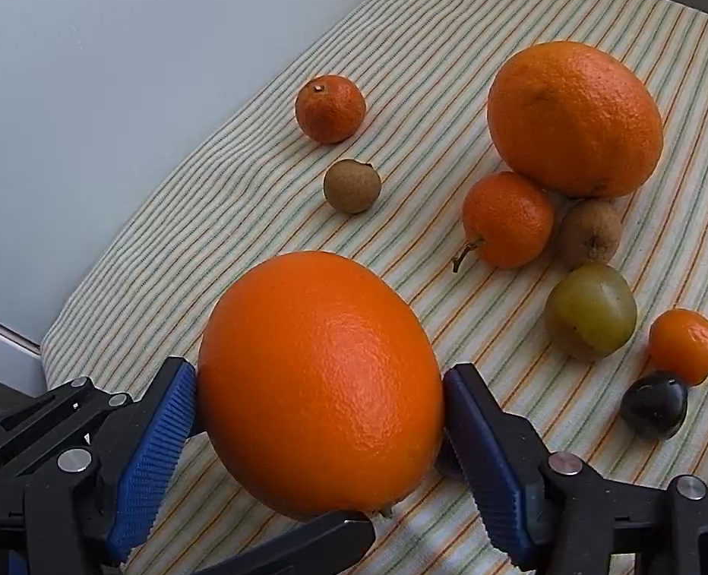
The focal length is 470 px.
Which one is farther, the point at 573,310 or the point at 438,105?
the point at 438,105

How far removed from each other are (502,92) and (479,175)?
5.5cm

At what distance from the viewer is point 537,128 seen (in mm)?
146

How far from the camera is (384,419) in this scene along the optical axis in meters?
0.10

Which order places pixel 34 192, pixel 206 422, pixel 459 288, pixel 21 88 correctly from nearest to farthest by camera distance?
pixel 206 422
pixel 459 288
pixel 21 88
pixel 34 192

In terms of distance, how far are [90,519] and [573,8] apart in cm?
33.0

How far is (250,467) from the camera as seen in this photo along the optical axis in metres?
0.10

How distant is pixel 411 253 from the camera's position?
0.656 ft

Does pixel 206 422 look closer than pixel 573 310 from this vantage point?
Yes

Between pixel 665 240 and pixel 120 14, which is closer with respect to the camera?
pixel 665 240

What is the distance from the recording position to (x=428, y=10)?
0.28 metres

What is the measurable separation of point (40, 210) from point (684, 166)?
1.195ft

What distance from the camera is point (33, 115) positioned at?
8.60 inches

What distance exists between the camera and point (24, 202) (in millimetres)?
243

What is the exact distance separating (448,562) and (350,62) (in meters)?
0.29

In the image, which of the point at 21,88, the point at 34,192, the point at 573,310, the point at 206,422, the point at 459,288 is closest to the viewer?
the point at 206,422

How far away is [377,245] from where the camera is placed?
0.21 metres

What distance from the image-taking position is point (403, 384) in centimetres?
10.1

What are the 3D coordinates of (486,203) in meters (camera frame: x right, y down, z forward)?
(0.049, -0.030, 0.167)

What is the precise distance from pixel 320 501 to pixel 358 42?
0.967 feet

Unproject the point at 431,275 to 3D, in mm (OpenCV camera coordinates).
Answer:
(32, -5, 191)

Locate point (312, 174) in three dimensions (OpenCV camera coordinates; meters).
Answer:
(-0.022, -0.061, 0.245)

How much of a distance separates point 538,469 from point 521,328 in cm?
9.3
